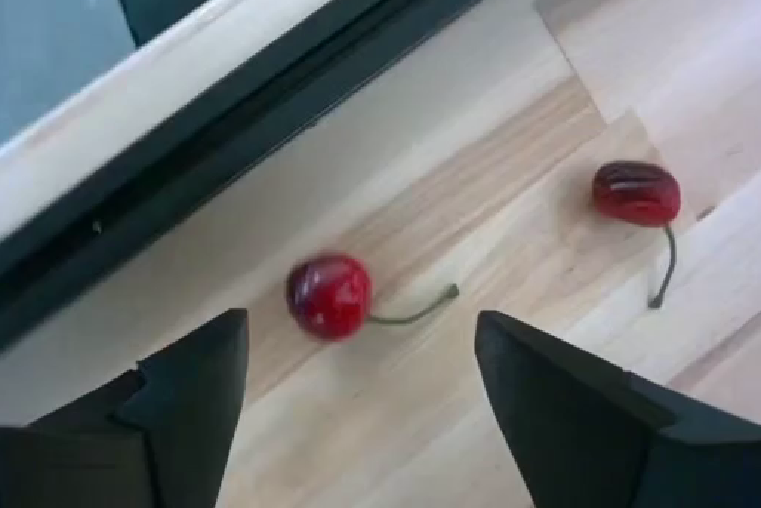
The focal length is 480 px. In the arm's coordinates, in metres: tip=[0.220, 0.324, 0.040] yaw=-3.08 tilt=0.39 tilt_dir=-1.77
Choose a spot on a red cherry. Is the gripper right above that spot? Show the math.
Red cherry: at (329, 296)
Going straight down, the gripper lands at: (352, 320)
Gap right in the picture ≈ -0.007 m
Gap up in the picture ≈ 0.006 m
Picture right, in the arm's axes = (cos(yaw), sin(yaw)) = (cos(-3.08), sin(-3.08)) = (-0.998, -0.062)
Picture up, in the arm's axes = (-sin(yaw), cos(yaw)) = (0.062, -0.998)
Move = gap right * picture right + gap up * picture up = -0.007 * (-0.998, -0.062) + 0.006 * (0.062, -0.998) = (0.007, -0.006) m
Target = tip + move = (0.220, 0.324) + (0.007, -0.006) = (0.227, 0.318) m
Distance to move = sqrt(0.007^2 + (-0.006)^2) = 0.009 m
Lined up (within 0.02 m)? 0.009 < 0.02, so yes
